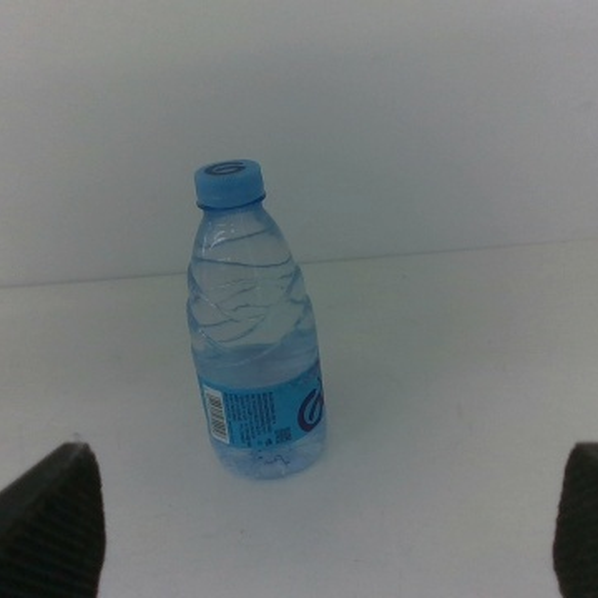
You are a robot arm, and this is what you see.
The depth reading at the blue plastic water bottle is 35cm.
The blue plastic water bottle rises 16cm from the table.
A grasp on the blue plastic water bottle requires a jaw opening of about 6cm.
